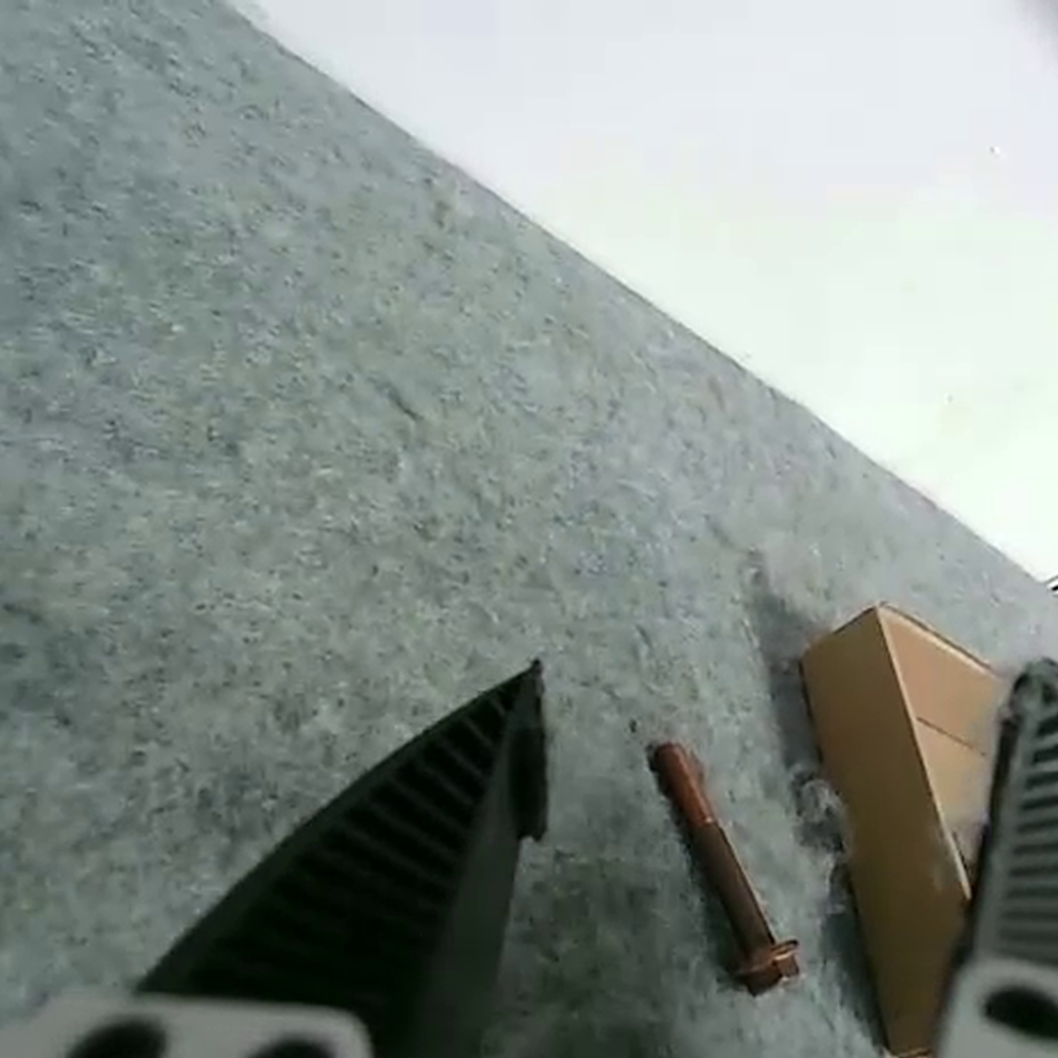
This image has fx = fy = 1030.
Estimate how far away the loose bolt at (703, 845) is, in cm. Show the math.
Actual span ≈ 7.2 cm
Edges: (651, 750), (779, 981)
Span in pixels = √((779 − 651)² + (981 − 750)²) = 264 px
Depth = focal length × actual span / span in pixels = 1030 × 7.2 / 264 = 28.1 cm
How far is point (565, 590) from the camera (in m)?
0.324
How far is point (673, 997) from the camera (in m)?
0.262
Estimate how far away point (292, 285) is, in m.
0.316
